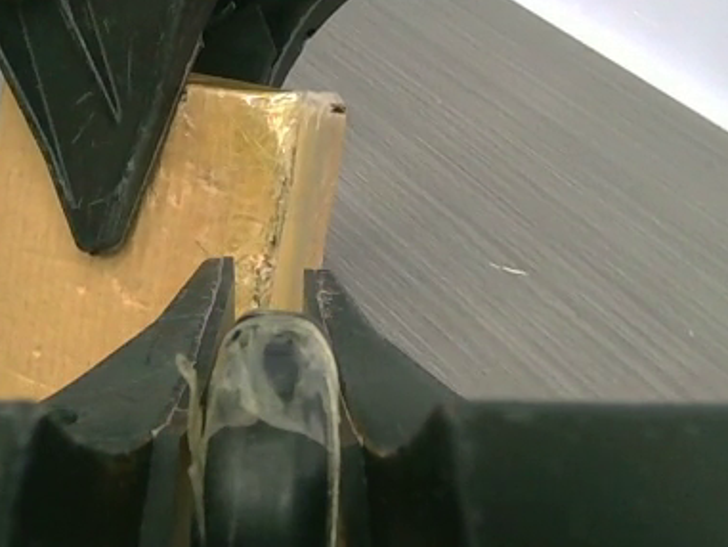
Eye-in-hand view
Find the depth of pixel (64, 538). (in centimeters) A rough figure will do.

4 cm

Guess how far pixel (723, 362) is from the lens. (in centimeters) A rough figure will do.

46 cm

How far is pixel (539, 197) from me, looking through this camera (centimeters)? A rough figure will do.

52 cm

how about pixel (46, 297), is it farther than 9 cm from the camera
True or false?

True

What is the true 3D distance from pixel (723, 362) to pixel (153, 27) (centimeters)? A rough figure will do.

40 cm

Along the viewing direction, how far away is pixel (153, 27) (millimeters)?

177 mm

